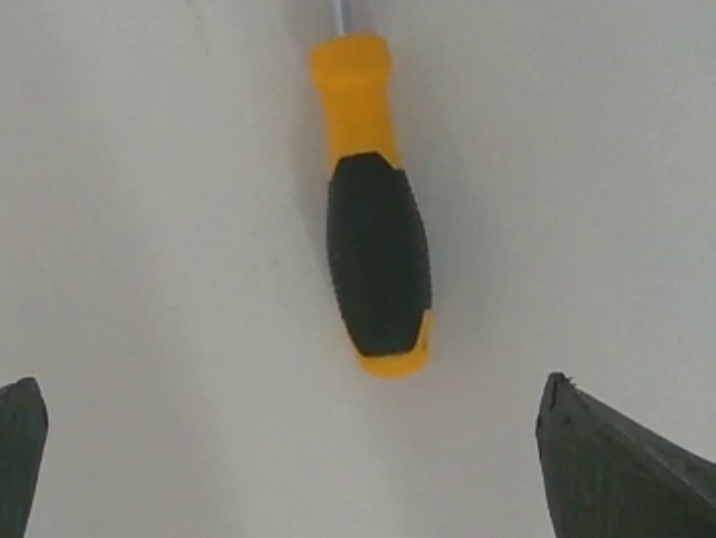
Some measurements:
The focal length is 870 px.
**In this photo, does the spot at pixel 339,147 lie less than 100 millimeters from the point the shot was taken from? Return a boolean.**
false

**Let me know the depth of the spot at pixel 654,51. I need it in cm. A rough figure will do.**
Estimated at 29 centimeters.

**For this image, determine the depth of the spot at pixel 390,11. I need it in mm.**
That's 285 millimeters.

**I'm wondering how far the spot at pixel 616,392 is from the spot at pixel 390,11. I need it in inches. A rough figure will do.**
My estimate is 6 inches.

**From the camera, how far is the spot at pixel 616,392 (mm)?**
Roughly 302 millimeters from the viewpoint.

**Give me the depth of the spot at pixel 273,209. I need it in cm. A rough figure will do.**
It's about 30 centimeters away.

